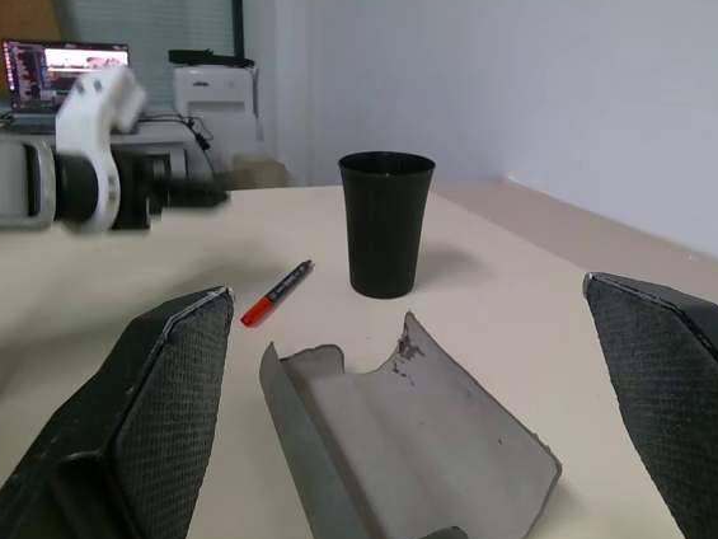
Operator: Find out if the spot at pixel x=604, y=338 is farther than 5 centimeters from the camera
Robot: Yes.
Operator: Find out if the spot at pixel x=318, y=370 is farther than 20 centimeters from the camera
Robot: Yes.
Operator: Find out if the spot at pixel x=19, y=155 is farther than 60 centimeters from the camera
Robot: No.
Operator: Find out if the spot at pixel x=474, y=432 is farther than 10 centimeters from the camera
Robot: Yes.
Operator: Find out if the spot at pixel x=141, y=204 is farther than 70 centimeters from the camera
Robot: No.
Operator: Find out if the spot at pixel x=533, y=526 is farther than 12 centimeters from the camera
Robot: Yes.
